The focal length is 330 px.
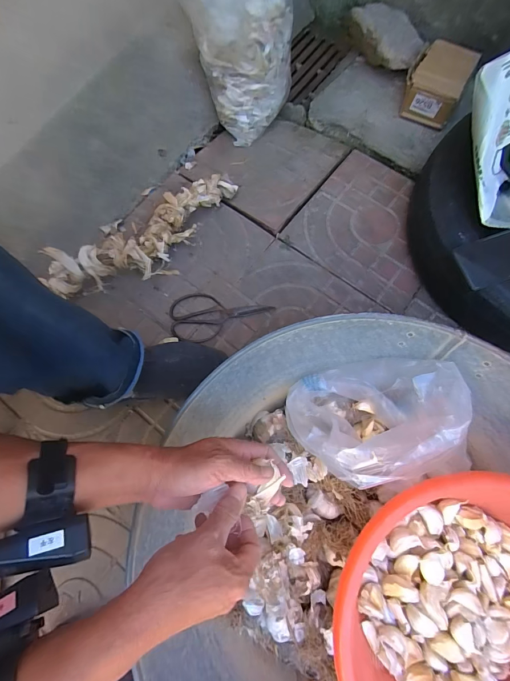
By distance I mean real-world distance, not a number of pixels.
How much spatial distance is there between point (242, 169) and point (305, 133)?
191mm

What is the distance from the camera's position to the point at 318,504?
1.700 ft

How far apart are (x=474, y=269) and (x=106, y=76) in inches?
31.69

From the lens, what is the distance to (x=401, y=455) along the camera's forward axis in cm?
40.5

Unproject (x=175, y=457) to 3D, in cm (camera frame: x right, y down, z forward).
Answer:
(-7.7, 11.4, 32.7)

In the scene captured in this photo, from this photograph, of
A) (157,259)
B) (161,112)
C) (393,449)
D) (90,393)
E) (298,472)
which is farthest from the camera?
(161,112)

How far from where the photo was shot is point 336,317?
0.45 metres

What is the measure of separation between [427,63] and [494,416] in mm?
731

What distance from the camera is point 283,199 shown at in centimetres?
73.7

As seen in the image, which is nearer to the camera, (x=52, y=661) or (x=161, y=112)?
(x=52, y=661)

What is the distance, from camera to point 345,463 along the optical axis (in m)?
0.41

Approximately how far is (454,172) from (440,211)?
65mm

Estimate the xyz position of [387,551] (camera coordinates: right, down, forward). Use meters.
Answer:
(0.182, 0.289, 0.460)

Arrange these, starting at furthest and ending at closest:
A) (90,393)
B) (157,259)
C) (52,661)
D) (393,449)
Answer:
(157,259) → (90,393) → (393,449) → (52,661)

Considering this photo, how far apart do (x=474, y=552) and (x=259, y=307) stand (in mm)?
505

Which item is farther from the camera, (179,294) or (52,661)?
(179,294)

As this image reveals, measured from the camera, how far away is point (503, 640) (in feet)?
1.39

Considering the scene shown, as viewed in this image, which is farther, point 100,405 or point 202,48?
point 202,48

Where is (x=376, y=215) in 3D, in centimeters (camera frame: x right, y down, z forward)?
(26.3, -26.9, 72.3)

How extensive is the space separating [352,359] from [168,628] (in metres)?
0.40

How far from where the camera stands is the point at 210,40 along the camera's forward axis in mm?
669

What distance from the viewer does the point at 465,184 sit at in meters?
0.54

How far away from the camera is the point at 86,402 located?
0.47 meters
